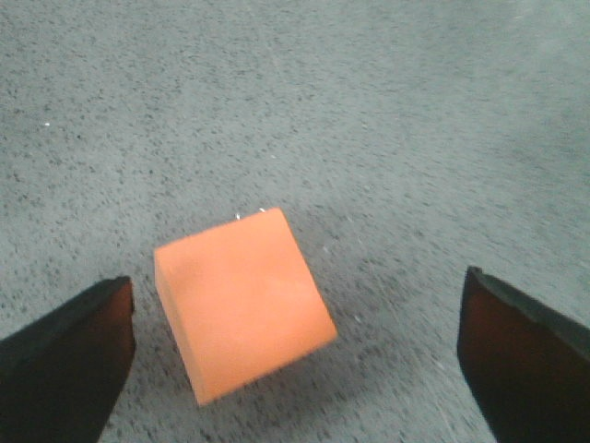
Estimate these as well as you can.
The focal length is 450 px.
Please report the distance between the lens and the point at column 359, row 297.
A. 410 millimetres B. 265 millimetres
B
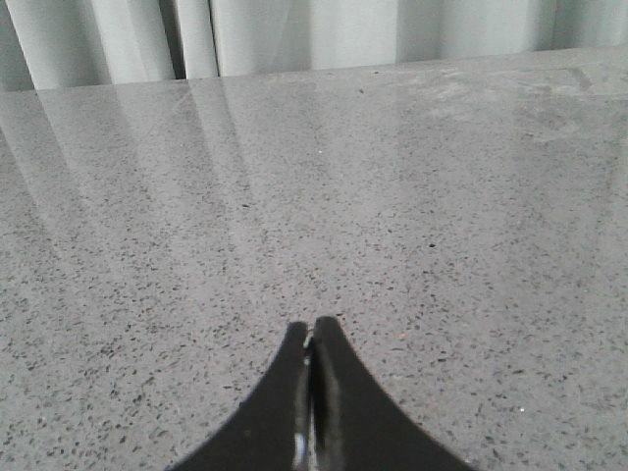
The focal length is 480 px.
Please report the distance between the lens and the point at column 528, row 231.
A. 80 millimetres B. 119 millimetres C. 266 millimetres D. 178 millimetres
C
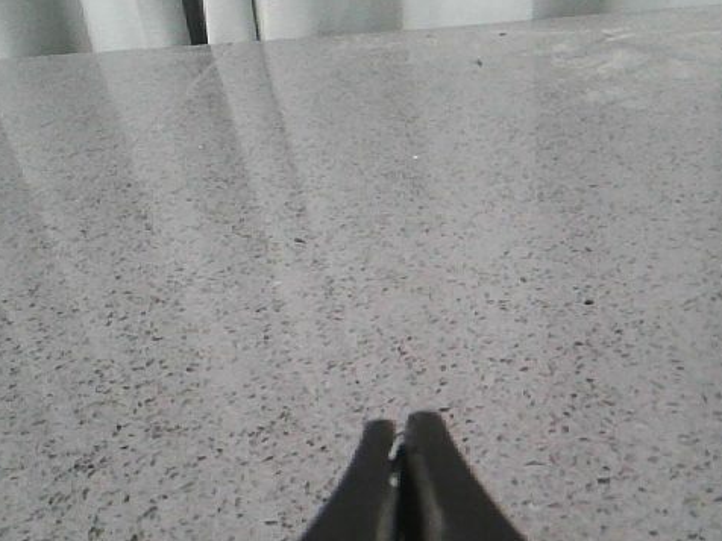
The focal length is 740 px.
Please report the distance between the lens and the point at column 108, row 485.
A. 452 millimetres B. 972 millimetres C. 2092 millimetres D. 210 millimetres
D
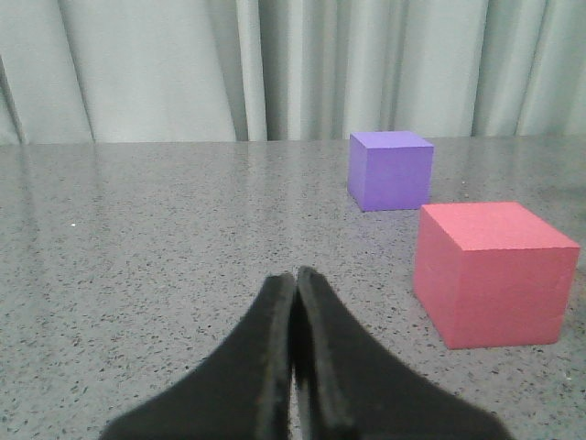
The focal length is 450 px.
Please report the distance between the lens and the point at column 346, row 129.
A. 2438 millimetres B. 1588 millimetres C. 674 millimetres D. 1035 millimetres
C
